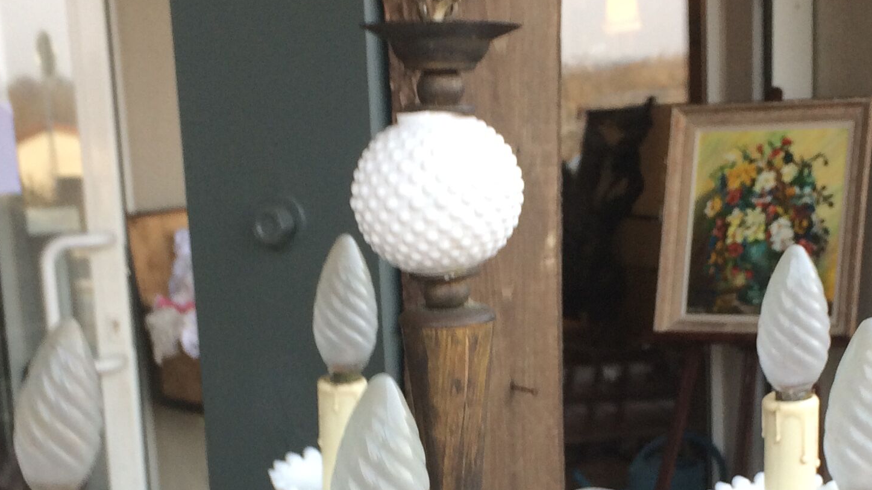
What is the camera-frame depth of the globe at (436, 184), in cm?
71.1
